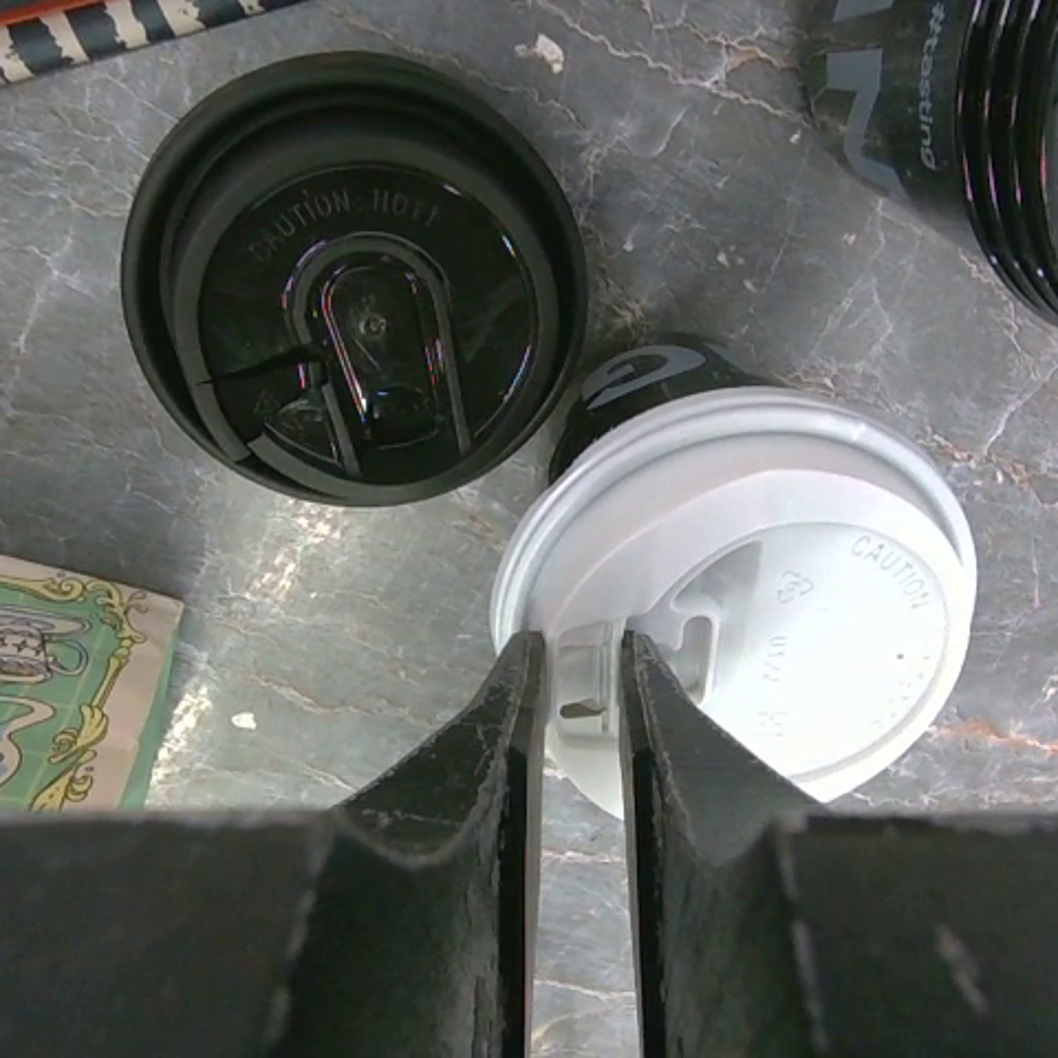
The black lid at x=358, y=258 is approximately 8.6 cm in width.
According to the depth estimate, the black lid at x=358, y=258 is 15.5 cm from the camera.
